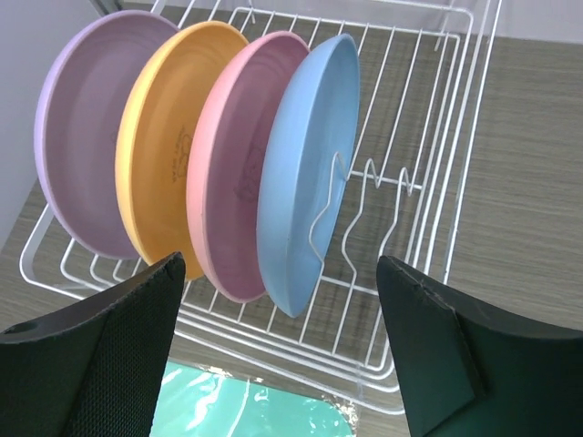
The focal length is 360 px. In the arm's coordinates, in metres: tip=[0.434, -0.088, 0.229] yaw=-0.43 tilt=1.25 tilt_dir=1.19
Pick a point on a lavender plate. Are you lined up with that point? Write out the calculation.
Lavender plate: at (82, 137)
Going straight down, the gripper lands at: (305, 303)
Offset right in the image ≈ -0.141 m
Offset up in the image ≈ 0.099 m
Image right, in the arm's axes = (cos(yaw), sin(yaw)) = (cos(-0.43), sin(-0.43)) = (0.909, -0.417)
Image up, in the arm's axes = (-sin(yaw), cos(yaw)) = (0.417, 0.909)
Move = offset right · image right + offset up · image up = -0.141 · (0.909, -0.417) + 0.099 · (0.417, 0.909) = (-0.087, 0.149) m
New position = tip + move = (0.434, -0.088) + (-0.087, 0.149) = (0.347, 0.061) m
Distance to move = √((-0.087)² + 0.149²) = 0.173 m
Lined up (within 0.02 m)? 0.173 ≥ 0.02, so no
